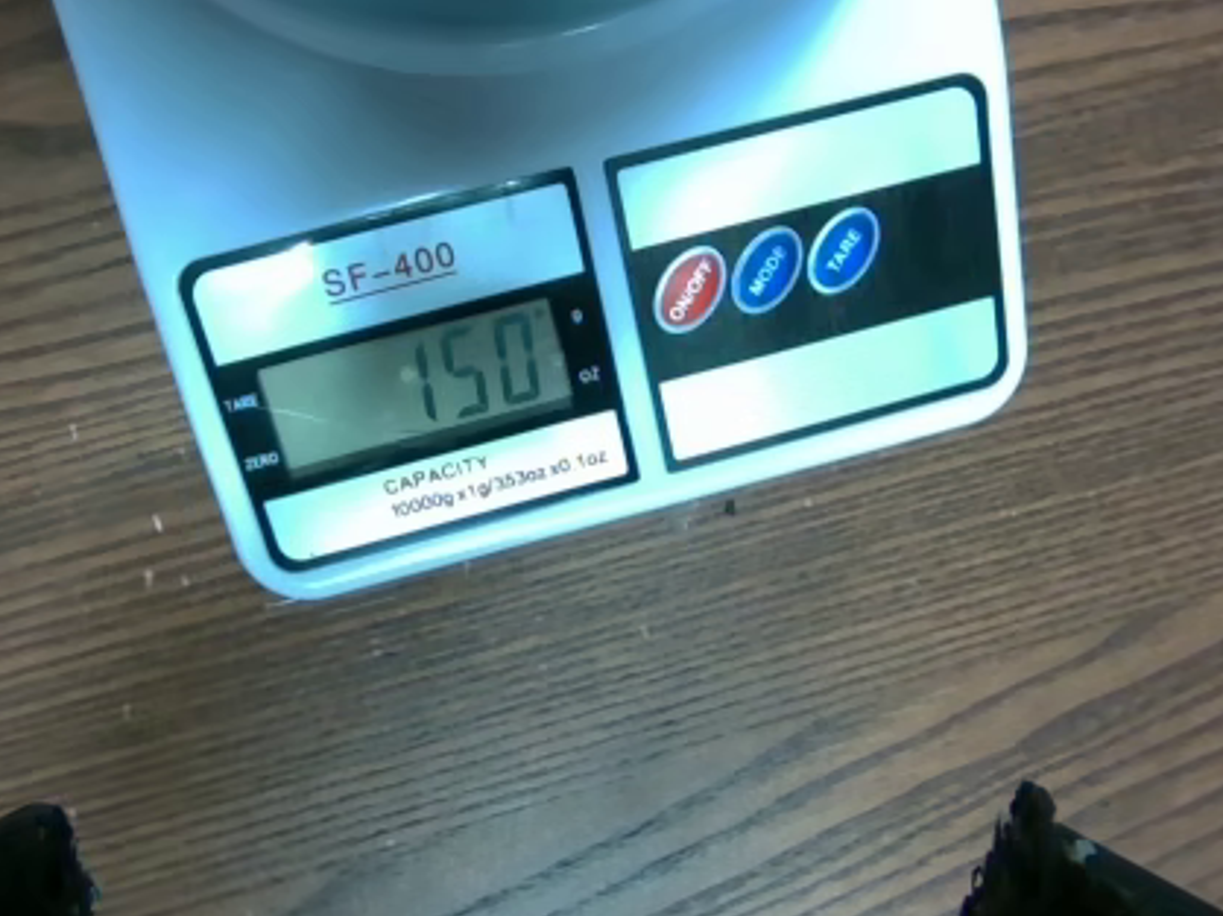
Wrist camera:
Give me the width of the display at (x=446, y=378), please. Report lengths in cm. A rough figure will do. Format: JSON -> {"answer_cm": 2}
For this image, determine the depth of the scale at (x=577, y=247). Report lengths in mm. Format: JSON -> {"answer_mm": 162}
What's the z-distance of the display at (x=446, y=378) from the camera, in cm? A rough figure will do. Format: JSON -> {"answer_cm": 17}
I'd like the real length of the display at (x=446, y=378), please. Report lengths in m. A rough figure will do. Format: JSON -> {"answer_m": 0.05}
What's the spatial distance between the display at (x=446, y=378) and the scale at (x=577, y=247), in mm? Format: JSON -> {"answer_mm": 32}
